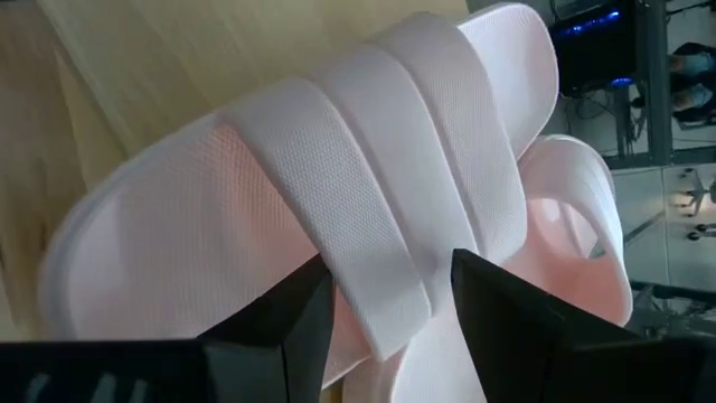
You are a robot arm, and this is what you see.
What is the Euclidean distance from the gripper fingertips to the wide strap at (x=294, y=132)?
Estimated at 5 cm.
